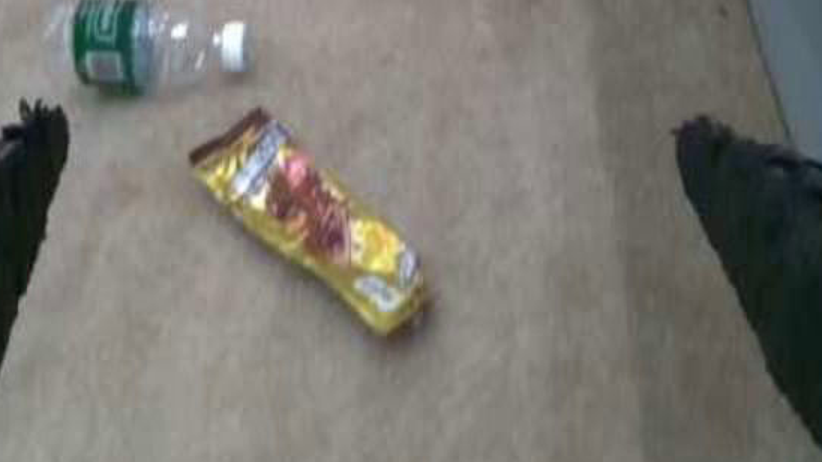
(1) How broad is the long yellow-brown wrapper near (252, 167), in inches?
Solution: 2.4in
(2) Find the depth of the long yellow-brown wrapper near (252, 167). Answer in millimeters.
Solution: 550mm
